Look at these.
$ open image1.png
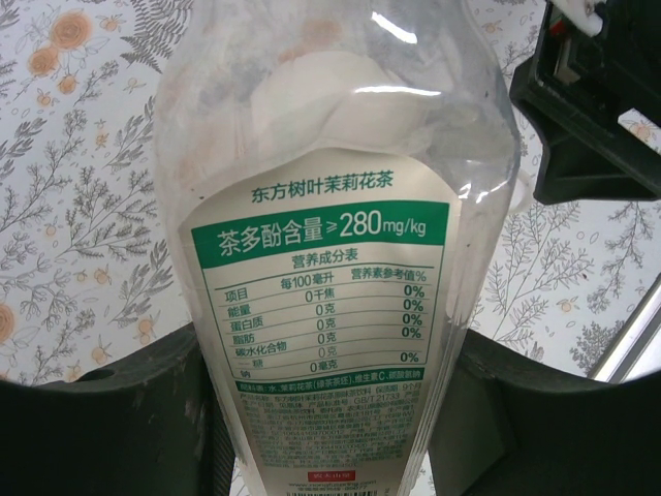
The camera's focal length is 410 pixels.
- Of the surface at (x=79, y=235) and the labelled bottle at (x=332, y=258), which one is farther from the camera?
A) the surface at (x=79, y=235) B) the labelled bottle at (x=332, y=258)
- A) the surface at (x=79, y=235)
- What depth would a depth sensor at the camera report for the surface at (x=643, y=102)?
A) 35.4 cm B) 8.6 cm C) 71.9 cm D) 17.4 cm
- D) 17.4 cm
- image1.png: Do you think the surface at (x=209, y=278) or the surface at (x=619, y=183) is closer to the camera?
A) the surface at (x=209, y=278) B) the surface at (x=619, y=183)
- A) the surface at (x=209, y=278)
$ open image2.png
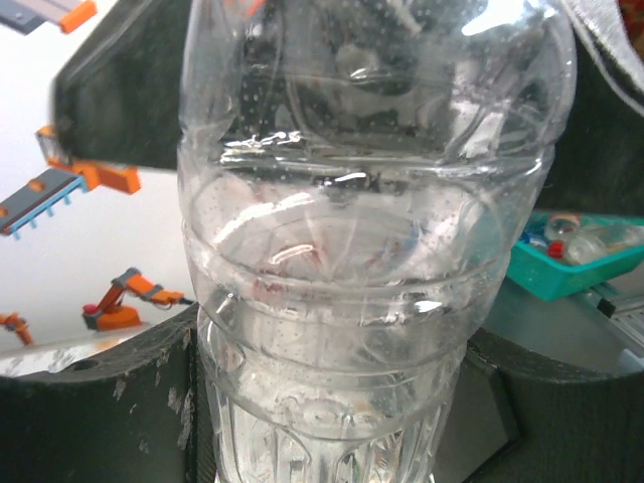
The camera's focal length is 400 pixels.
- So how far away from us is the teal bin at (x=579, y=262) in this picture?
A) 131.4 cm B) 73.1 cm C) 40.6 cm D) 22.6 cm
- B) 73.1 cm
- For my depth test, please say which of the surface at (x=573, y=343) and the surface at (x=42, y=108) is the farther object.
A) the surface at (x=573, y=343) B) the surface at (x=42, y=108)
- A) the surface at (x=573, y=343)
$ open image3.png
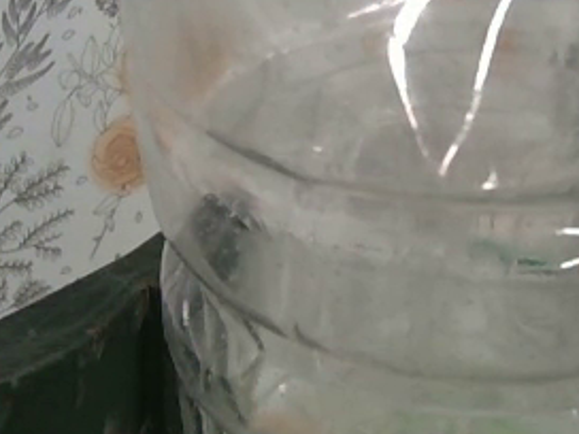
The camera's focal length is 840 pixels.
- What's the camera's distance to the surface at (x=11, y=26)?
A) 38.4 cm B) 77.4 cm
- A) 38.4 cm
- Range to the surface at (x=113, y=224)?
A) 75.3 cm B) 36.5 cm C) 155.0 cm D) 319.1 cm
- B) 36.5 cm
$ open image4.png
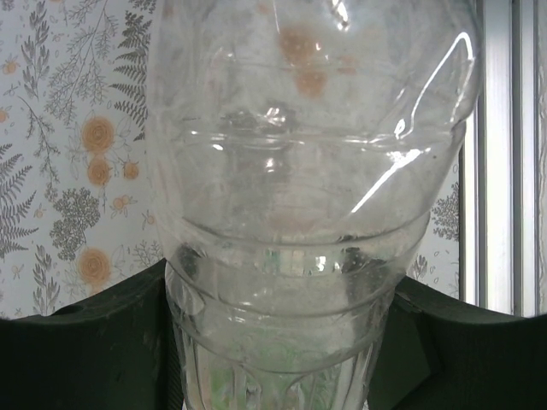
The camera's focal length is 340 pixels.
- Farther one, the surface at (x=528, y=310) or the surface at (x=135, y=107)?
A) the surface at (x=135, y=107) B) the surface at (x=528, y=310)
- A) the surface at (x=135, y=107)
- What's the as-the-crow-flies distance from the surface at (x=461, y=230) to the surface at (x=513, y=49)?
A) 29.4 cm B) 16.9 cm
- B) 16.9 cm
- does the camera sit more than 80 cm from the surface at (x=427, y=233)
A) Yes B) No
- B) No
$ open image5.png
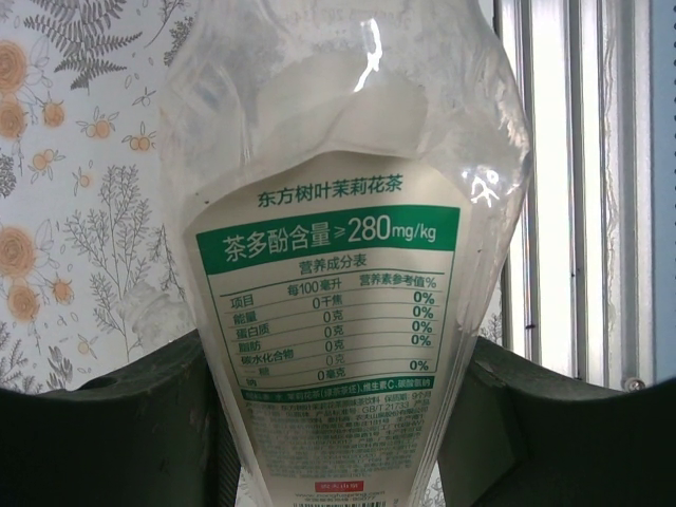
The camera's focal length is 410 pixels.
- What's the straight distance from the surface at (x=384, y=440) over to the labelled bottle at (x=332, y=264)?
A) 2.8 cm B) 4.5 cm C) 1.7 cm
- B) 4.5 cm
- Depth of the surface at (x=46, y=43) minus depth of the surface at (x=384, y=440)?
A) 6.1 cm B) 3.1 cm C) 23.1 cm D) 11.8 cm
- C) 23.1 cm
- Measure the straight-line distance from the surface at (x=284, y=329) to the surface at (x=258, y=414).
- 2.3 cm
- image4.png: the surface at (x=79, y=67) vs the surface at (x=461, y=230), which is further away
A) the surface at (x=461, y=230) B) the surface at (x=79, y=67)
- B) the surface at (x=79, y=67)
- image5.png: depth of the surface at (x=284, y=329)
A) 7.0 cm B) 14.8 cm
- A) 7.0 cm
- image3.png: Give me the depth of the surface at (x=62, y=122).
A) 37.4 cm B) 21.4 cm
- A) 37.4 cm
